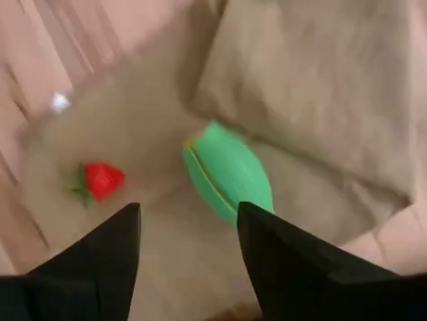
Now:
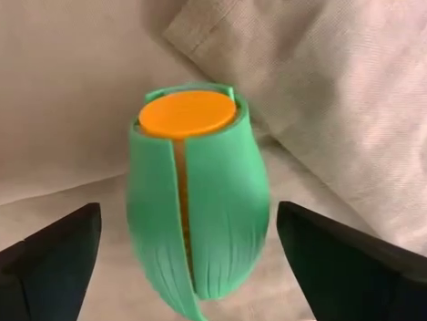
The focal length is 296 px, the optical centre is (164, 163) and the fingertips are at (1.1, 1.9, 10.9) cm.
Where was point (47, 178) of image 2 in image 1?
[154, 185]
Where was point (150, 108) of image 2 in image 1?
[186, 141]
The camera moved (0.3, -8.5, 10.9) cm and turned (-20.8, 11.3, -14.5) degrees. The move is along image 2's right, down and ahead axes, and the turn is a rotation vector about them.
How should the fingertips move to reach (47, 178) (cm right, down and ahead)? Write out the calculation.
Match in image 1: (154, 185)
Lens distortion: small
Corrected for the turn = (154, 185) rotated by (20.8, -11.3, 14.5) degrees = (101, 64)
Parallax in y = 64 − 178 = -114 px
Pixels from centre = 64 − 163 = -99 px
Depth = (focal length × move down − pixels from centre × move ahead) / parallax = (296 × (-8.5) − (-99) × 10.9) / (-114) = (-2516 − (-1079.1)) / (-114) = -1436.9 / (-114) = 12.6 cm
Right of the camera = (x − centre x) × depth / focal length = (47 − 164) × 12.6 / 296 = -5.0 cm
Down from the camera = (y − centre y) × depth / focal length = (178 − 163) × 12.6 / 296 = 0.6 cm
Offset = (right, down, depth) − fingertips = (-5.0, 0.6, 12.6) − (1.1, 1.9, 10.9) = (-6.1, -1.3, 1.7) cm
Would the fingertips close on that exact spot? no
